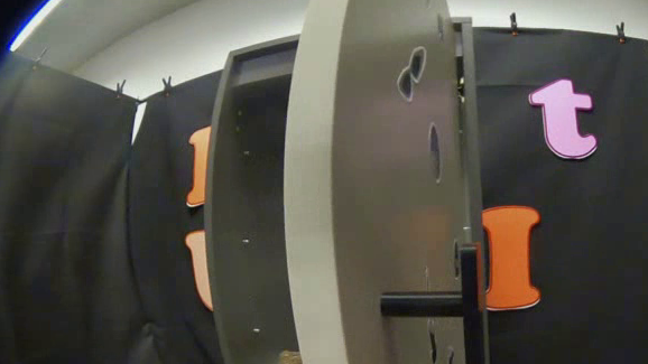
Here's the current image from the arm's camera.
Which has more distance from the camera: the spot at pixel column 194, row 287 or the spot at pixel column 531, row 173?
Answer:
The spot at pixel column 194, row 287 is further away.
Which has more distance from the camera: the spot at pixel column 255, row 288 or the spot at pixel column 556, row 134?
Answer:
The spot at pixel column 556, row 134 is further away.
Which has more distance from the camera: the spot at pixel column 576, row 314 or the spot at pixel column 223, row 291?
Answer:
The spot at pixel column 576, row 314 is further away.
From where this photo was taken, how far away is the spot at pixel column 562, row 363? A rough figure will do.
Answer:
Somewhere near 74 cm.
